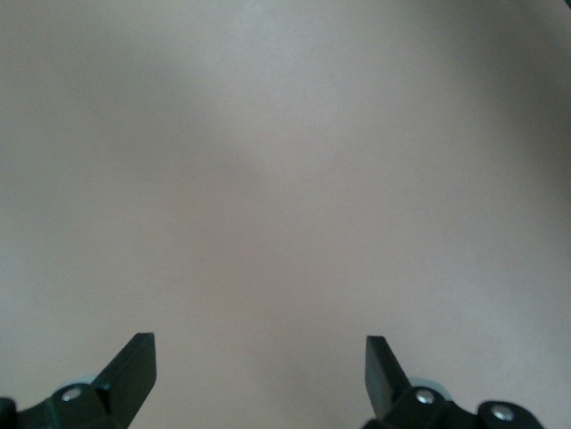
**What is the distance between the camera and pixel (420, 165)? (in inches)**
15.2 in

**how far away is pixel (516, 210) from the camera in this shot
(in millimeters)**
375 mm

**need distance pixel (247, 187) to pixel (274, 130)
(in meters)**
0.072 m

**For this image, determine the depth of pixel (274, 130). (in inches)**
16.0 in

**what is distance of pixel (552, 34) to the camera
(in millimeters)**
356 mm

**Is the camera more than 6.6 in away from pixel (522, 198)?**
Yes

